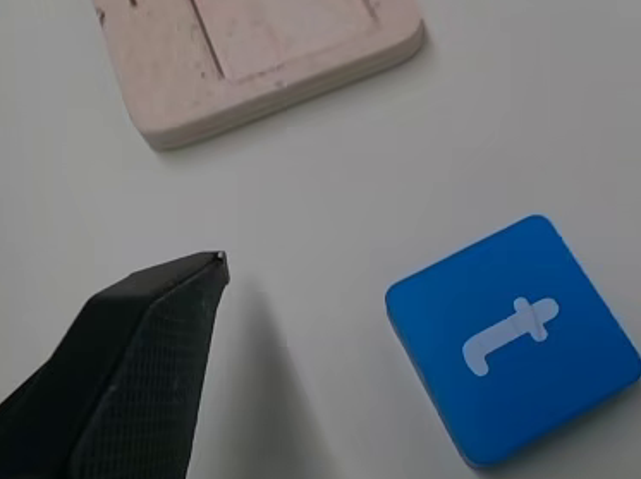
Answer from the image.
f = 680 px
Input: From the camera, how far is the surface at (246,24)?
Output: 13.5 centimetres from the camera.
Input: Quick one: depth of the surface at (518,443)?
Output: About 9.5 centimetres from the camera.
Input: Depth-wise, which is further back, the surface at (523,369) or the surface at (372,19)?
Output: That's the surface at (372,19).
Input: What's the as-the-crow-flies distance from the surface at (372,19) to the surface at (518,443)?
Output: Somewhere around 8.3 centimetres.
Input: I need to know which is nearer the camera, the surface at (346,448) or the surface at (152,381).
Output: That would be the surface at (152,381).
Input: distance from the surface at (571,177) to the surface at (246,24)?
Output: About 7.0 centimetres.
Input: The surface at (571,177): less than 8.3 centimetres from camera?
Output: no
